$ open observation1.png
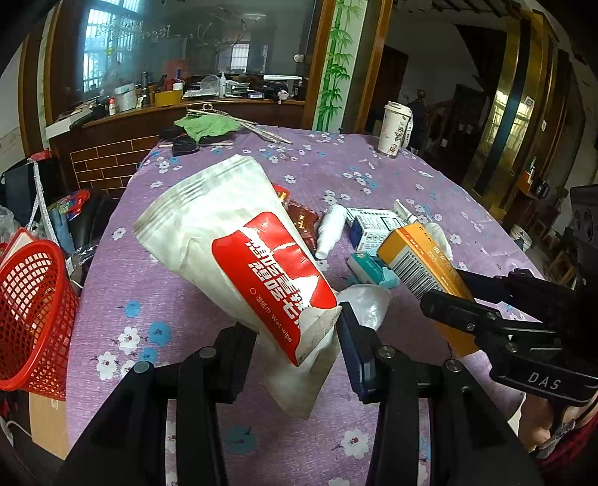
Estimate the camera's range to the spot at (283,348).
Roughly 85 mm

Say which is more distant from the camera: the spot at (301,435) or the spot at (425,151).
The spot at (425,151)

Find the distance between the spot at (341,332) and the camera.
Roughly 99 mm

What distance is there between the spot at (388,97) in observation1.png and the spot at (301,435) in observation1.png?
Roughly 5166 mm

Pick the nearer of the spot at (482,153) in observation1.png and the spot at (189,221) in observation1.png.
The spot at (189,221) in observation1.png

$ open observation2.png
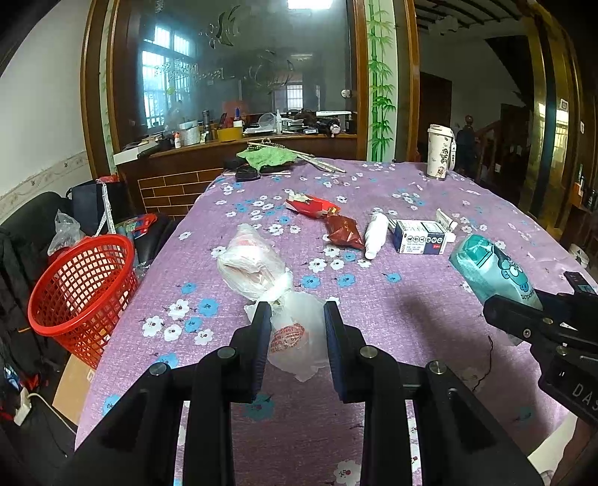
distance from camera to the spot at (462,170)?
Roughly 2465 mm

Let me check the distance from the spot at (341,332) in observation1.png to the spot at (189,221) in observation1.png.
Roughly 81 mm

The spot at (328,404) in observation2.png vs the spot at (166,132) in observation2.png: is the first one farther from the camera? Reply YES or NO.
NO

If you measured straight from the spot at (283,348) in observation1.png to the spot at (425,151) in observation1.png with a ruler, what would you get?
Roughly 3612 mm

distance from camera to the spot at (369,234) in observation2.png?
Roughly 302 mm

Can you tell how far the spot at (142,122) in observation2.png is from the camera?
Roughly 944 mm

